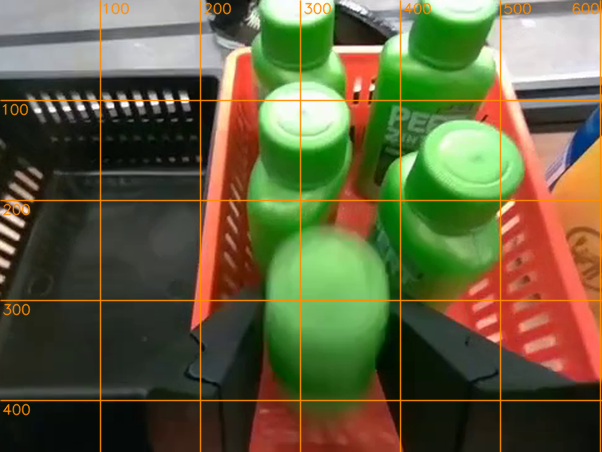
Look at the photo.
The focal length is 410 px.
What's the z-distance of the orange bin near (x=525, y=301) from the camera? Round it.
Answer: 0.14 metres
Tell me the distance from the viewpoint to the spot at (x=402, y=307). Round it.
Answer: 0.09 metres
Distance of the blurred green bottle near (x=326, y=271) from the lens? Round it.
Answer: 0.09 metres
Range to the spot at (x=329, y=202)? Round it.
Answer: 0.11 metres
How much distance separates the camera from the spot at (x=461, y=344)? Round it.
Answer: 0.07 metres
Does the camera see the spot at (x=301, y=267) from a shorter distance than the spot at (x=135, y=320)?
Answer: yep
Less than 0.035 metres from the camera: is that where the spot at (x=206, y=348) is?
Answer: nope
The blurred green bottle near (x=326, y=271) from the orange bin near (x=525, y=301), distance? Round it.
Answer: 0.09 metres
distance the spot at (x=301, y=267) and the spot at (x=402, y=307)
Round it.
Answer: 0.02 metres
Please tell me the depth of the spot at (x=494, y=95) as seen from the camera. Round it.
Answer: 0.16 metres
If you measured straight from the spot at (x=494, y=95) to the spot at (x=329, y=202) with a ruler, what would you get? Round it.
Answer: 0.10 metres
